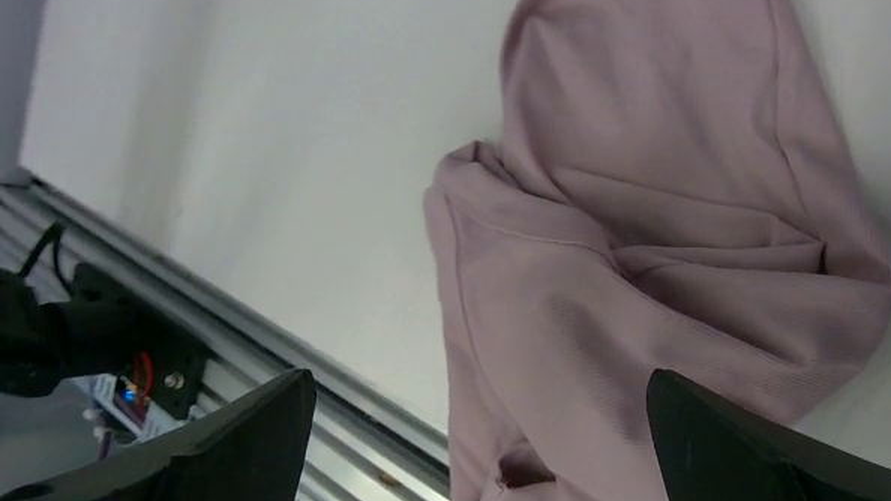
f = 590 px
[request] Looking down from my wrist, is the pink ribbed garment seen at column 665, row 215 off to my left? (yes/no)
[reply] no
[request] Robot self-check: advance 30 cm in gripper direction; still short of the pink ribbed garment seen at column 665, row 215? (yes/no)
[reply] no
